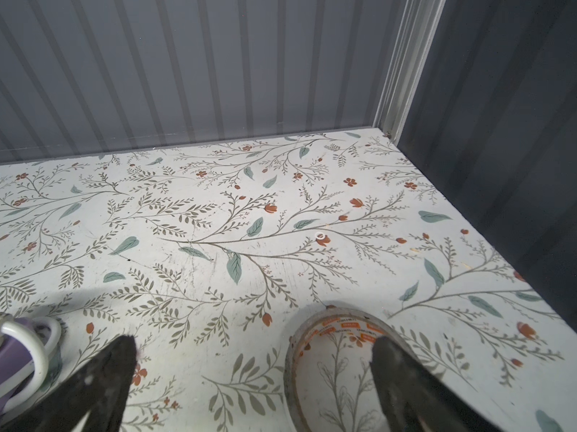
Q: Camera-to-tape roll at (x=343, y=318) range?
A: 7.5 inches
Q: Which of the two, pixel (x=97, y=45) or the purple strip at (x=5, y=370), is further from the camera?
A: Pixel (x=97, y=45)
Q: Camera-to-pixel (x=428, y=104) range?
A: 15.9 inches
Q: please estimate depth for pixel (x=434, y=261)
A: 10.2 inches
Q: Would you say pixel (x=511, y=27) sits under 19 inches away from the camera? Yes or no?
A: Yes
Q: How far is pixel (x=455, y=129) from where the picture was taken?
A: 14.2 inches
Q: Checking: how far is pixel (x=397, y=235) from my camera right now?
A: 11.1 inches
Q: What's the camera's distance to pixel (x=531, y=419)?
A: 7.1 inches
